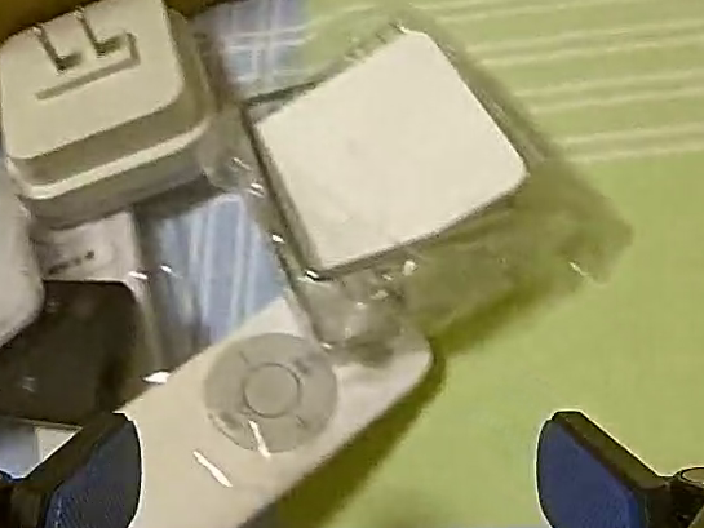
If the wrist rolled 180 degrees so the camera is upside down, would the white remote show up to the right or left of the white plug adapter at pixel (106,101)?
left
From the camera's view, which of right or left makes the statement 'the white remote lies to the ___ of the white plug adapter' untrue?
left
